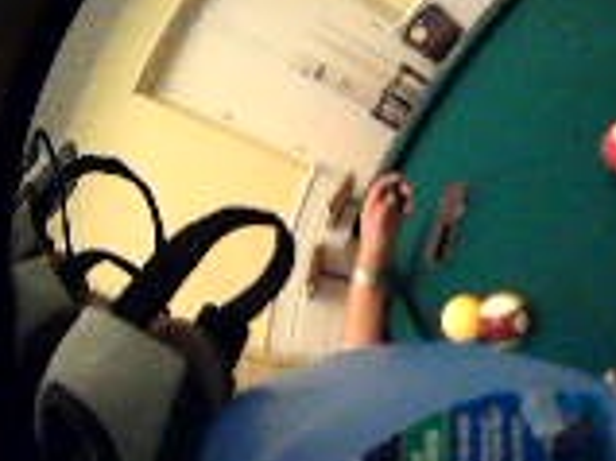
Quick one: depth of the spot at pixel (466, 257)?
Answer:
17.6 in
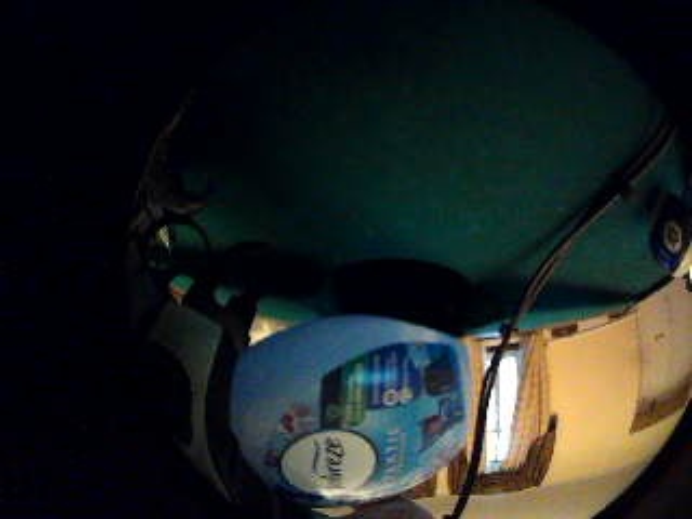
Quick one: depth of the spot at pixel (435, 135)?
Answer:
1.9 in
